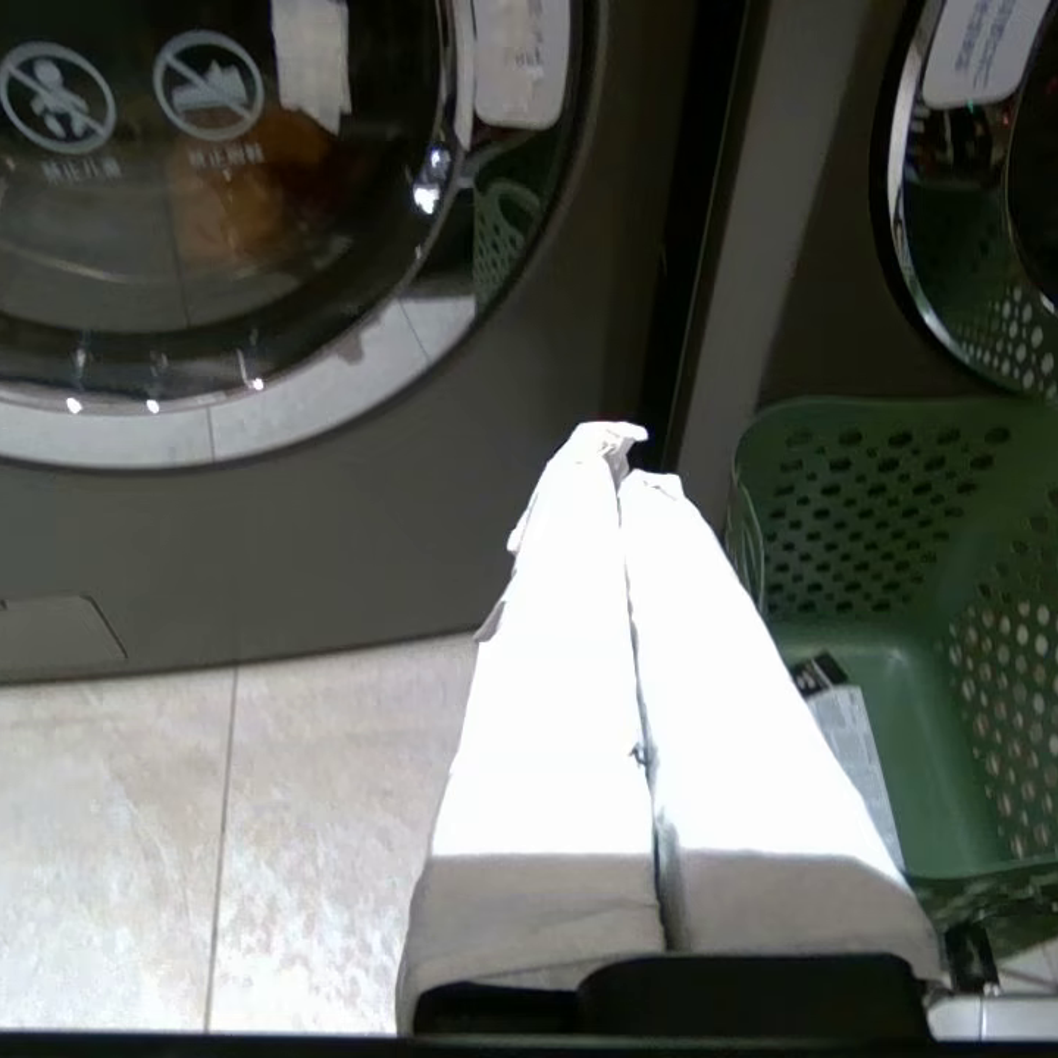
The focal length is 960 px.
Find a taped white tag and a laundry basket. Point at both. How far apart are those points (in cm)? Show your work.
Taped white tag: pixel (522, 41), depth ≈ 49.9 cm
Laundry basket: pixel (954, 526), depth ≈ 82.9 cm
Difference in the image plane ≈ 45.0 cm
Depth difference = 82.9 − 49.9 = 33.0 cm
Straight-line distance = √(difference in the image plane² + depth difference²) = √(45.0² + 33.0²) = 55.8 cm
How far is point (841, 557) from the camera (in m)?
0.863
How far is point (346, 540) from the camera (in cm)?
79.7
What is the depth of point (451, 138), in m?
0.539
